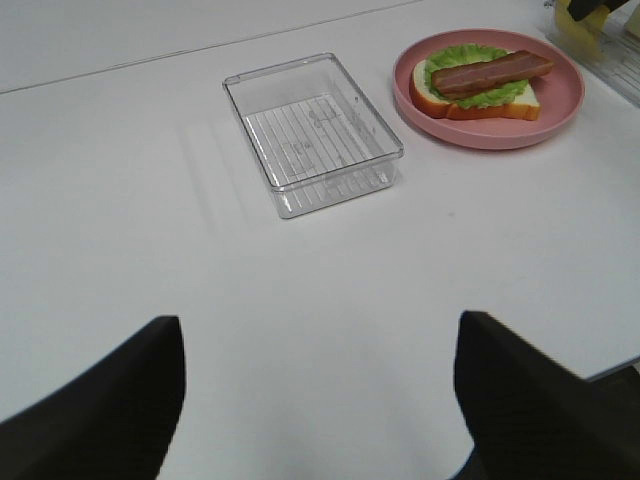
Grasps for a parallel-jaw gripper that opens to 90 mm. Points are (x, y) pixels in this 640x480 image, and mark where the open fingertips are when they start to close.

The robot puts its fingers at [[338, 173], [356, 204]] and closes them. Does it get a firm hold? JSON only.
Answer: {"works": true}

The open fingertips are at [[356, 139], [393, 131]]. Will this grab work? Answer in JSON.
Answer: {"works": true}

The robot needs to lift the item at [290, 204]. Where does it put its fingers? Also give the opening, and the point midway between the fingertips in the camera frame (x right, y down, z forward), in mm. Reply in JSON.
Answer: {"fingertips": [[339, 120], [382, 109]], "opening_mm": 51, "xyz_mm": [47, -113, 542]}

